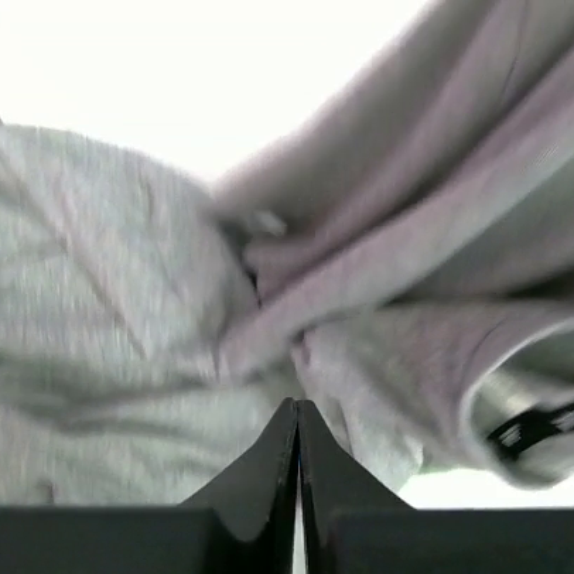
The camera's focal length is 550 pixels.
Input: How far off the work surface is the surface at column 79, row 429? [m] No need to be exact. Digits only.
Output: 0.03
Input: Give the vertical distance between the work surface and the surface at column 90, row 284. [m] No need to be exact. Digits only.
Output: 0.03
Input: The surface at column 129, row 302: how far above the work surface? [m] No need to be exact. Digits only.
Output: 0.04
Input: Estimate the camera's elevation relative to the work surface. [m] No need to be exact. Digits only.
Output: 0.35
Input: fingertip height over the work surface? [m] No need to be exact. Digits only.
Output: 0.20
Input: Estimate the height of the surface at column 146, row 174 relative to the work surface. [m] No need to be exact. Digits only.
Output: 0.05
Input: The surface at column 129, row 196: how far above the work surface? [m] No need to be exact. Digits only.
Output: 0.04
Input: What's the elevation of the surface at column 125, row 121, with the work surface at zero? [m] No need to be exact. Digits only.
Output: 0.00
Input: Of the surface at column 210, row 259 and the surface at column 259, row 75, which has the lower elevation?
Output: surface at column 259, row 75
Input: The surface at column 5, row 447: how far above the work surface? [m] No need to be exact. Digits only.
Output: 0.04
